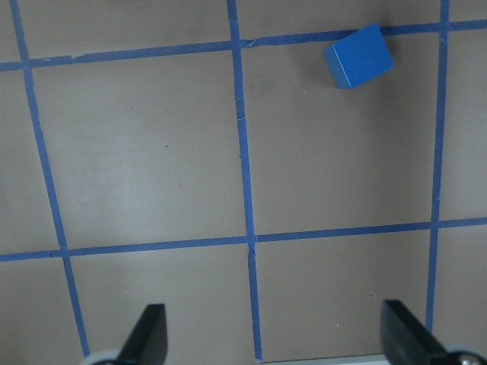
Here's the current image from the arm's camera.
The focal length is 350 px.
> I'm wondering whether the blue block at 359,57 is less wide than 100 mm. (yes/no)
Yes.
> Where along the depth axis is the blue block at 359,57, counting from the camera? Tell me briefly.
Estimated at 357 mm.
